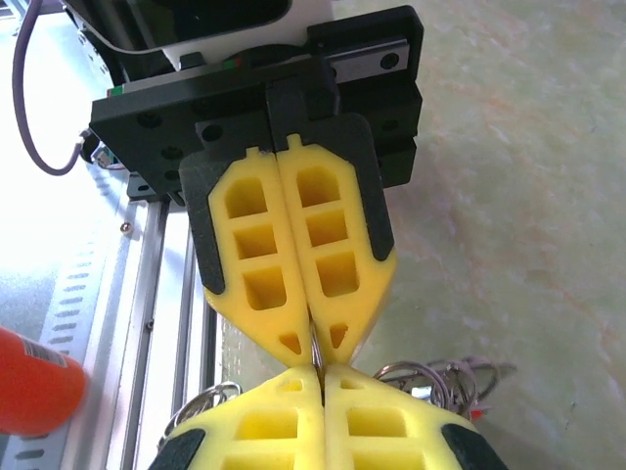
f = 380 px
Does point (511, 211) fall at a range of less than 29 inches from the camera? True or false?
true
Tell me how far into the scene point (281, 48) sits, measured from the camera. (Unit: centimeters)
12.3 centimeters
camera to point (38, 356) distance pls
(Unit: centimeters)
22.6 centimeters
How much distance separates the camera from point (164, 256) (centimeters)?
32.5 centimeters
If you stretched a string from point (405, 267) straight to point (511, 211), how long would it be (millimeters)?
107 millimeters
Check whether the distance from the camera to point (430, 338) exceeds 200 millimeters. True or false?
true
